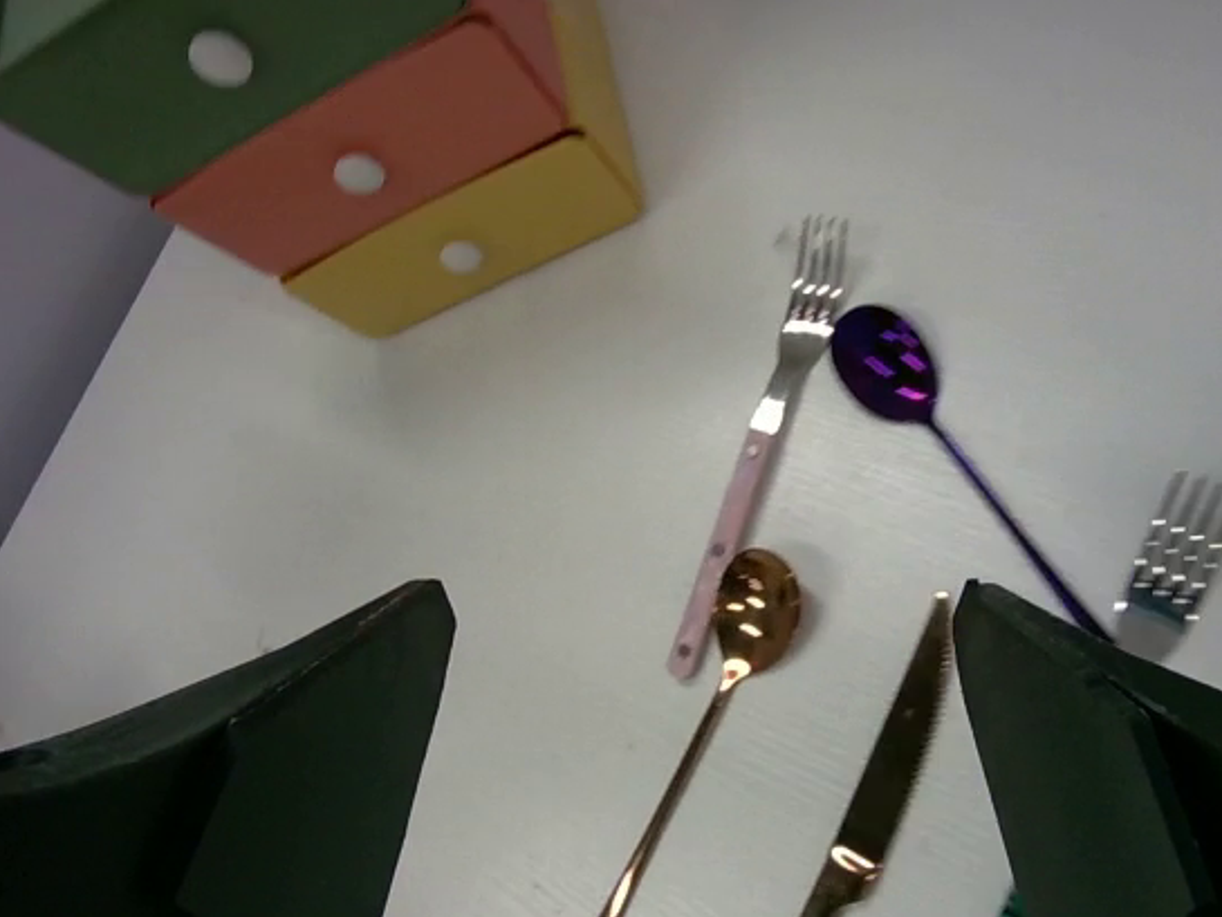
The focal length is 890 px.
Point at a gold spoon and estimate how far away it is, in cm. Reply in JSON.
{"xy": [756, 604], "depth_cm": 35.3}
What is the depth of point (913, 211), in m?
0.406
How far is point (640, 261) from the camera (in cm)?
46.1
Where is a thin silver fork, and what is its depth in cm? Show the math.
Location: (817, 290)
Endpoints: (694, 676), (836, 217)
Span in pixels = √((836 - 694)² + (676 - 217)²) = 480 px
True span ≈ 22.3 cm
Distance = focal length · true span / span in pixels = 890 · 22.3 / 480 = 41.3 cm
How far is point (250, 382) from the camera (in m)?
0.560
